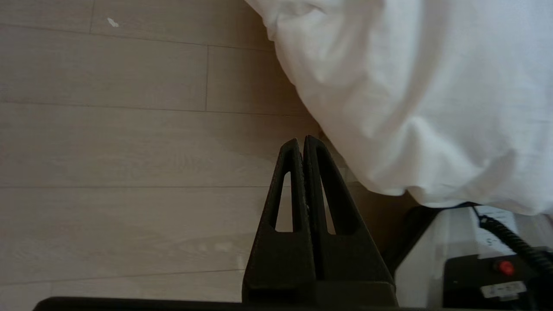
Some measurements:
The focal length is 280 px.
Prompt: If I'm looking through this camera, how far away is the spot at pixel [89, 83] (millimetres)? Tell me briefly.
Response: About 689 mm from the camera.

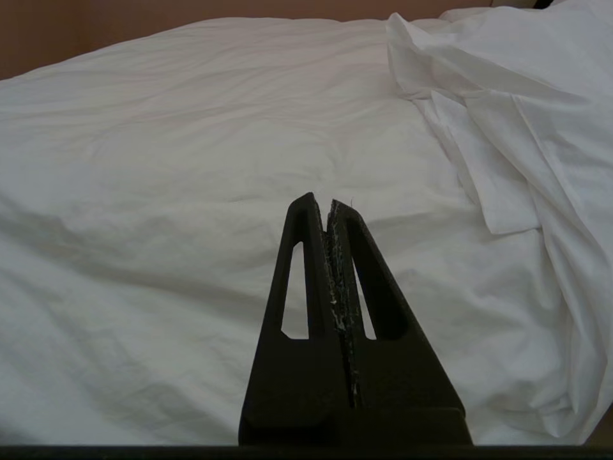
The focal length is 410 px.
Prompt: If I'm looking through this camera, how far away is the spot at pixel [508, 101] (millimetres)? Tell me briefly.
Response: About 402 mm from the camera.

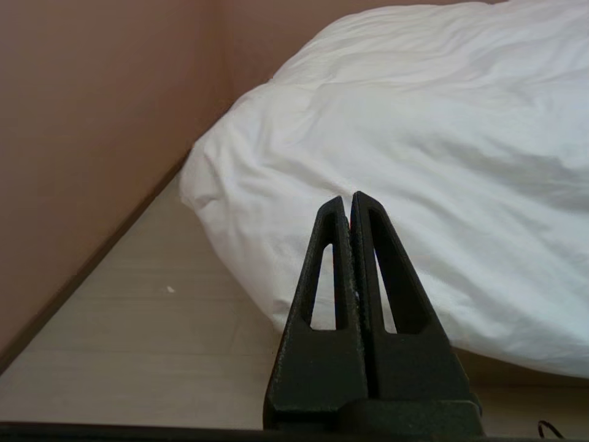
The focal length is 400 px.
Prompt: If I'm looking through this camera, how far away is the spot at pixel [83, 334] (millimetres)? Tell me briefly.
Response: About 1117 mm from the camera.

